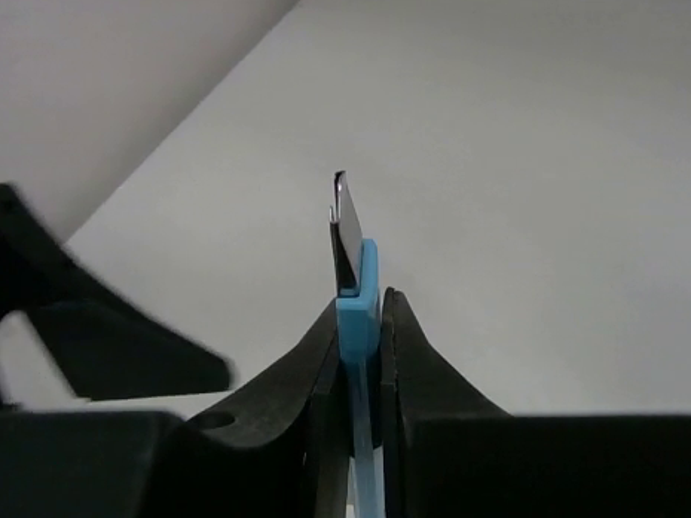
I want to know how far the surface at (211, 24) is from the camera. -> about 777 millimeters
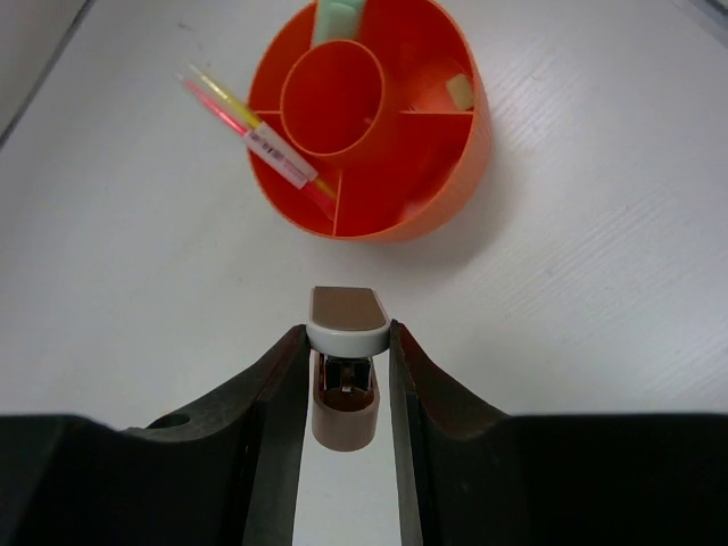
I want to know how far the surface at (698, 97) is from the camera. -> about 278 millimeters
